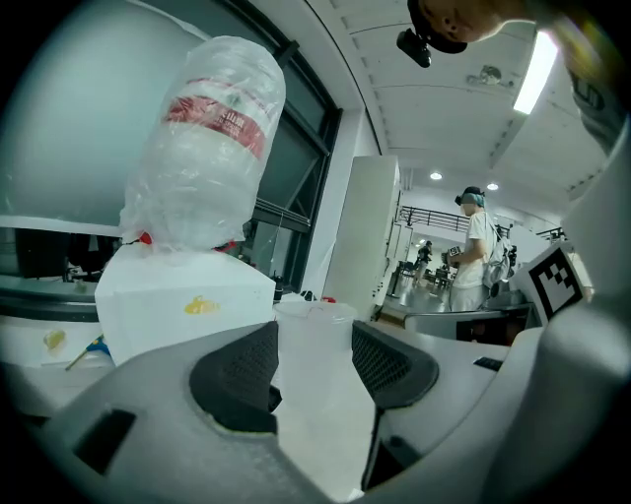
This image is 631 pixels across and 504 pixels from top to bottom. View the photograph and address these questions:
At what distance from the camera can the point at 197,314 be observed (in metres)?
0.173

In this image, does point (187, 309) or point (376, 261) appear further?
point (376, 261)

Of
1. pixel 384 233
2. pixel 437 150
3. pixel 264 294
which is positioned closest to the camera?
pixel 264 294

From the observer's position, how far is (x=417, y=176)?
18.699ft

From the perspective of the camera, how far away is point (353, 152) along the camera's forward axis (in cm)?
128.1

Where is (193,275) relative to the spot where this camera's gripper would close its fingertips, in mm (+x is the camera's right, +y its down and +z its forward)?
(-191, -16, 77)

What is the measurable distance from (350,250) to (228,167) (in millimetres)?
1129

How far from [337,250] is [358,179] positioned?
2.214 feet

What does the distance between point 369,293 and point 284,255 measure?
0.934 metres

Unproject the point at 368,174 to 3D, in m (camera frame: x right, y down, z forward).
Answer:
(0.475, -0.678, 1.201)

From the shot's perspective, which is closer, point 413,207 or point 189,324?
point 189,324

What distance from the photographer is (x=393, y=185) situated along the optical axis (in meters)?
1.083

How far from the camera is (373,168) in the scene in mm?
1178

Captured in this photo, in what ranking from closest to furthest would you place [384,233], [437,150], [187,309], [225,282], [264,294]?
[187,309], [225,282], [264,294], [384,233], [437,150]

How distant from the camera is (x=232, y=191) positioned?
0.766 feet

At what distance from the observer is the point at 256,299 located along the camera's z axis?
268mm

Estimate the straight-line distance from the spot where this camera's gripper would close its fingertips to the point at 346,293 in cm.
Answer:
118.3

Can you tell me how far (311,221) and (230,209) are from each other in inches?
47.01

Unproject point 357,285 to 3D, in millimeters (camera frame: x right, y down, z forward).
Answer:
(349, 292, 1178)

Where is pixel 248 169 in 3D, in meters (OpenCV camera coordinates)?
(-0.124, -0.153, 0.247)

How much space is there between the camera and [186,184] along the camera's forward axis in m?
0.168

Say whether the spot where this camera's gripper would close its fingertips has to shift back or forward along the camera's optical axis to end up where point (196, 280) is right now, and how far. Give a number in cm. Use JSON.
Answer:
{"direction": "forward", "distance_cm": 7.2}

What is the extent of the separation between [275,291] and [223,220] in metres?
0.854

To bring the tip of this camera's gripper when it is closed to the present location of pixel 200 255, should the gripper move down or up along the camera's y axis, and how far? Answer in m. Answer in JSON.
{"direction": "up", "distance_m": 0.044}

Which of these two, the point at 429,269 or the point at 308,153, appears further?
the point at 429,269

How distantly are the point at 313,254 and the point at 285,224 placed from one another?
1.345 feet

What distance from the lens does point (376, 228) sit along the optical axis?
113.8 cm
